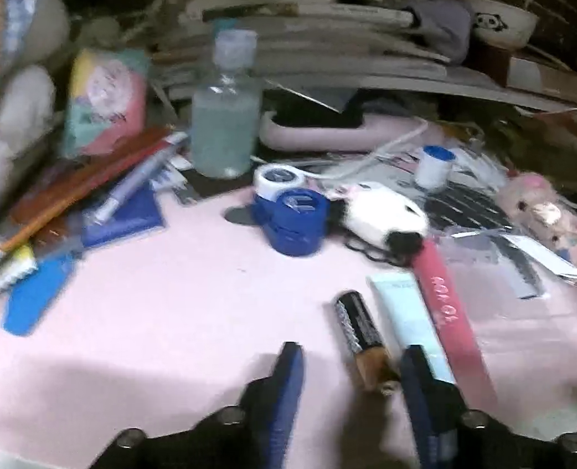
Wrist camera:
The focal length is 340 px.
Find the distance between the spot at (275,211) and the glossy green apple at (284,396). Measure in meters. Glossy green apple not visible.
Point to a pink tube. (451,315)
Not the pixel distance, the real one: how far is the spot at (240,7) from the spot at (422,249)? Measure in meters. Approximately 0.325 meters.
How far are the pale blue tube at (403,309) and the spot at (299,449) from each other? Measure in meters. Approximately 0.081 meters.
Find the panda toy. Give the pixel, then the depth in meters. (386,220), 0.176 meters
